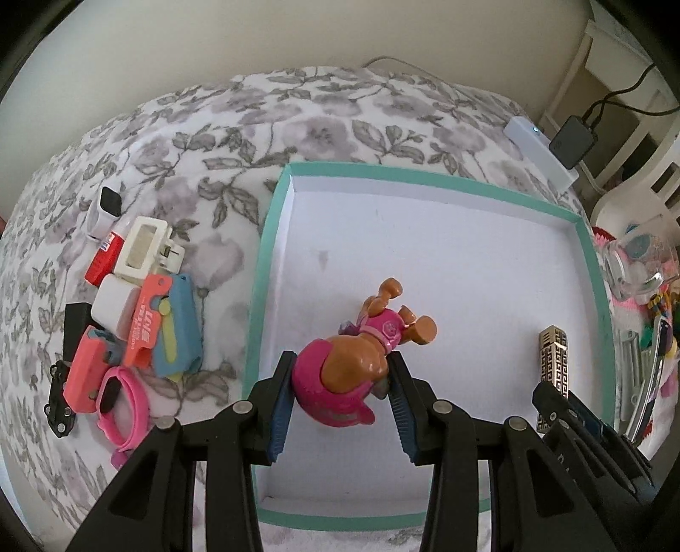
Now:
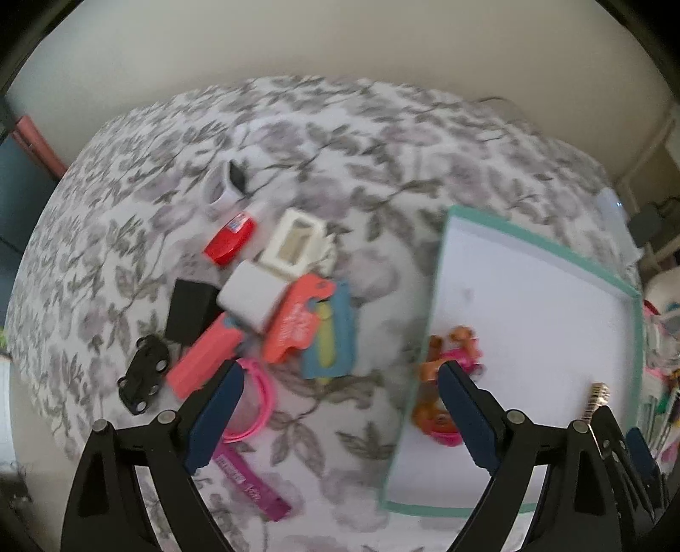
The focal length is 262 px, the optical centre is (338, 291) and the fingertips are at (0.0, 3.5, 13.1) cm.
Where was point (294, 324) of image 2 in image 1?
[141, 325]
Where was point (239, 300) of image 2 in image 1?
[104, 312]
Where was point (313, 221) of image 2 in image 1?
[155, 223]
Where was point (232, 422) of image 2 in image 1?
[123, 431]
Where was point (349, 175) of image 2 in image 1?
[203, 170]
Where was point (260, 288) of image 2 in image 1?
[115, 297]
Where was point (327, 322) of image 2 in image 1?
[168, 317]
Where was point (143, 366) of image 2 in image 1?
[57, 391]
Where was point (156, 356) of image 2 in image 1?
[63, 379]
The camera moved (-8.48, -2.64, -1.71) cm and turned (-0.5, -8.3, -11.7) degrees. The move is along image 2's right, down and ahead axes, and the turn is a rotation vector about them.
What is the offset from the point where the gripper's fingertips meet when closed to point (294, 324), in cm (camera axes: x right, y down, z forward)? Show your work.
Same point in image 1: (141, 325)
Lens distortion: too large to triangulate
Depth ≈ 17.6 cm
Right of the camera = (x − centre x) × depth / focal length = (294 − 338) × 17.6 / 262 = -3.0 cm
Down from the camera = (y − centre y) × depth / focal length = (324 − 291) × 17.6 / 262 = 2.2 cm
From the fingertips = (right, down, depth) − fingertips = (-3.0, 2.2, 17.6) − (0.0, 3.5, 13.1) = (-3.0, -1.3, 4.5) cm
Is that point where the fingertips would close? no
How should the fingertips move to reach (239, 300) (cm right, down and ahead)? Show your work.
Same point in image 1: (104, 312)
Lens distortion: too large to triangulate
Depth ≈ 17.9 cm
Right of the camera ≈ -7.2 cm
Down from the camera ≈ 0.7 cm
From the fingertips = (right, down, depth) − fingertips = (-7.2, 0.7, 17.9) − (0.0, 3.5, 13.1) = (-7.2, -2.8, 4.8) cm
Is that point where the fingertips would close? no
